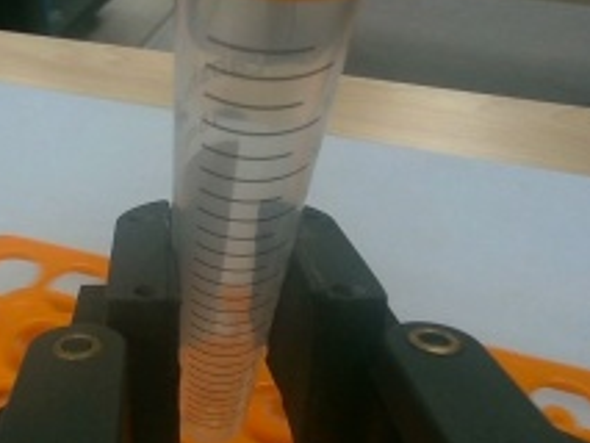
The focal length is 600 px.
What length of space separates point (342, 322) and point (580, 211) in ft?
0.815

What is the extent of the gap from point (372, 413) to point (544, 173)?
10.31 inches

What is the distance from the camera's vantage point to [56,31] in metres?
1.604

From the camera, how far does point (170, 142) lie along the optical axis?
31.2 cm

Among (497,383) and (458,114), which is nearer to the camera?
(497,383)

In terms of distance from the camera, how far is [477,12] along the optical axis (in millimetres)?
2068

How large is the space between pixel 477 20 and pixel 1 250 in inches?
80.50

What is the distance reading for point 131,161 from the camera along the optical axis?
0.298 m

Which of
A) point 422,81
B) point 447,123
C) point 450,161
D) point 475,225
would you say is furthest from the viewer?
point 422,81

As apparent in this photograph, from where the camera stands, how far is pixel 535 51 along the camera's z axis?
1.891m

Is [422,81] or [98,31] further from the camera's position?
[98,31]

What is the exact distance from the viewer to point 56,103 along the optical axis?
33.1 cm

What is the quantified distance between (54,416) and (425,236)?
233 mm

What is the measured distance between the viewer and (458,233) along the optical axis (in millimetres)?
279

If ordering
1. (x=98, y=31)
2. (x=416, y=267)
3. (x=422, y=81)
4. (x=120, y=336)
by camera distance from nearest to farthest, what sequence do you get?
(x=120, y=336) < (x=416, y=267) < (x=422, y=81) < (x=98, y=31)

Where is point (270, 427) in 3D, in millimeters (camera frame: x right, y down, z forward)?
(-6, 51, 146)

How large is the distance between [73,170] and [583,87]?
1722 mm

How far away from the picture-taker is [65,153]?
0.298 m

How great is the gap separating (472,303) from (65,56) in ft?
1.042

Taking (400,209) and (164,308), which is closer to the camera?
(164,308)

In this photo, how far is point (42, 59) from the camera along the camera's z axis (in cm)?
40.6

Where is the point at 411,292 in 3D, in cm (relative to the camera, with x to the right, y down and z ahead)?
(4.5, 2.8, 24.9)

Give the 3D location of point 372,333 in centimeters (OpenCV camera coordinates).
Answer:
(1.0, 1.5, 8.0)
